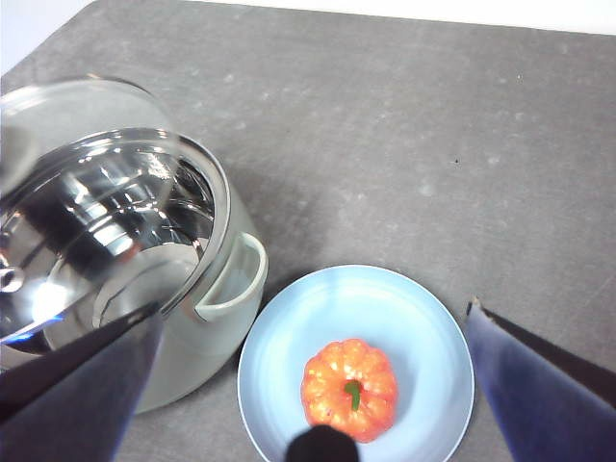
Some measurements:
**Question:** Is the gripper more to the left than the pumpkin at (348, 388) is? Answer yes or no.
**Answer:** yes

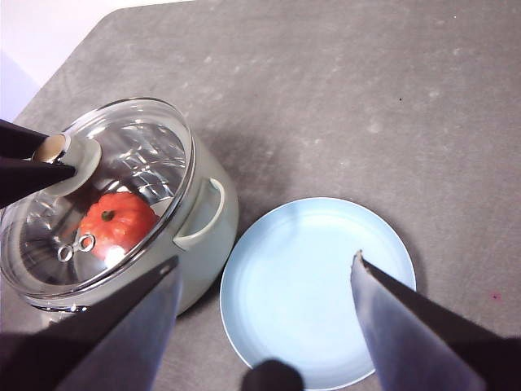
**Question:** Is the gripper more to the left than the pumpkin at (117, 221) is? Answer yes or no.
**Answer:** no

